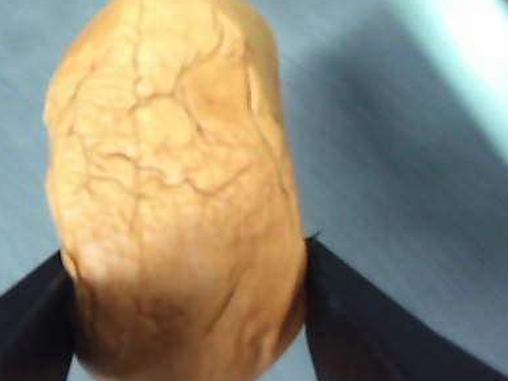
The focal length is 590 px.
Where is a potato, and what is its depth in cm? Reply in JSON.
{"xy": [175, 201], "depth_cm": 9.9}
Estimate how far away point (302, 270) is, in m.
0.11
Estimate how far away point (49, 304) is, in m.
0.10
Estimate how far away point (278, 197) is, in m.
0.10
